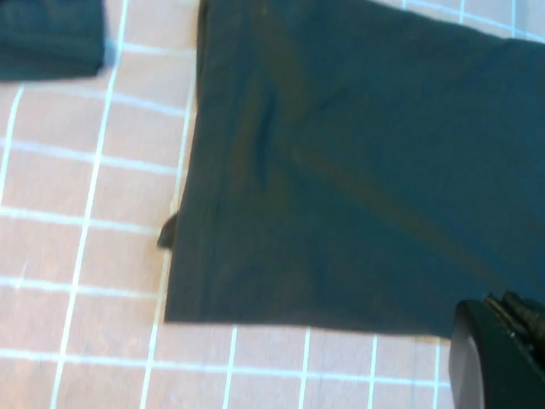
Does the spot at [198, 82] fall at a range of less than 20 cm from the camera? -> no
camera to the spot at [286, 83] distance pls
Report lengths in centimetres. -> 34.4 cm
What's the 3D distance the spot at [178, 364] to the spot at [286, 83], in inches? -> 7.5 in
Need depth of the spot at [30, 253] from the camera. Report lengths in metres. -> 0.300 m
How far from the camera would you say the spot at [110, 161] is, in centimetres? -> 31.7 cm
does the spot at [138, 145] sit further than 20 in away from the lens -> no
